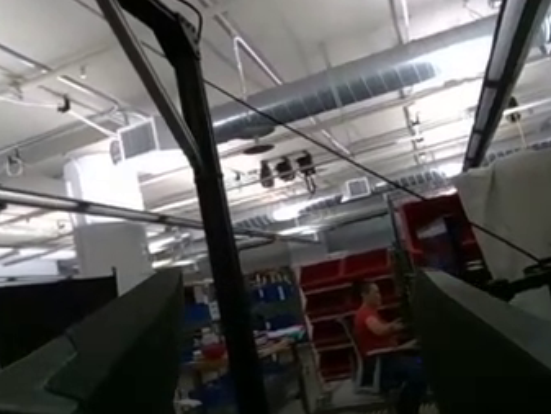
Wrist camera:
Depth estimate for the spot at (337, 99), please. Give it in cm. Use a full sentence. From where the picture was taken, the spot at (337, 99) is about 364.3 cm away.
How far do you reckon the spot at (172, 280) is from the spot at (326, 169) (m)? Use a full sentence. The Euclidean distance from the spot at (172, 280) to the spot at (326, 169) measures 5.785 m.
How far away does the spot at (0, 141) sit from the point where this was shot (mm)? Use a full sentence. The distance between the lens and the spot at (0, 141) is 4336 mm.
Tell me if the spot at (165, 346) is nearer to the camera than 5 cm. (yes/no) No.
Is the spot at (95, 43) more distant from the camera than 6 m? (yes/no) No.
